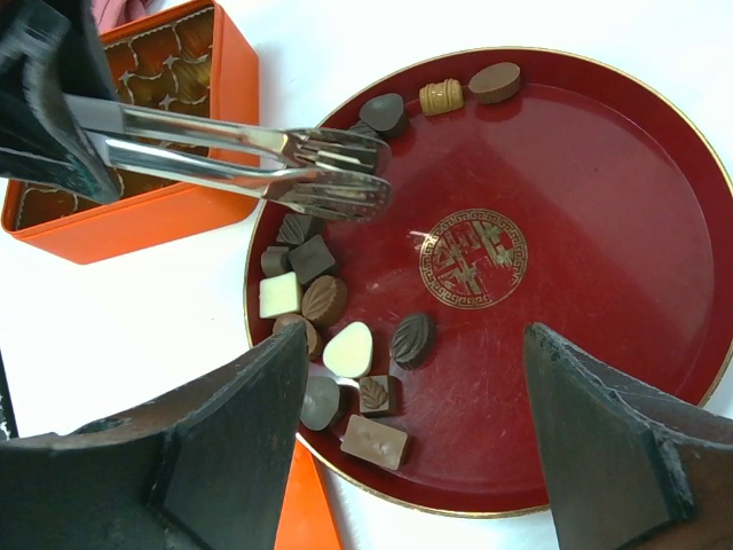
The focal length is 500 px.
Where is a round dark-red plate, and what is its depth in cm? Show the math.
Location: (561, 224)
Edges: (513, 511), (546, 50)
Span in pixels = sqrt((546 - 513)^2 + (511 - 50)^2) = 462 px
Real span: about 28.9 cm
Depth = focal length * real span / span in pixels = 500 * 28.9 / 462 = 31.3 cm
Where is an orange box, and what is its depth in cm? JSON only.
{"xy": [102, 232], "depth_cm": 36.7}
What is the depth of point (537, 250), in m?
0.310
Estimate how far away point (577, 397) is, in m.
0.098
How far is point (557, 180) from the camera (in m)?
0.324
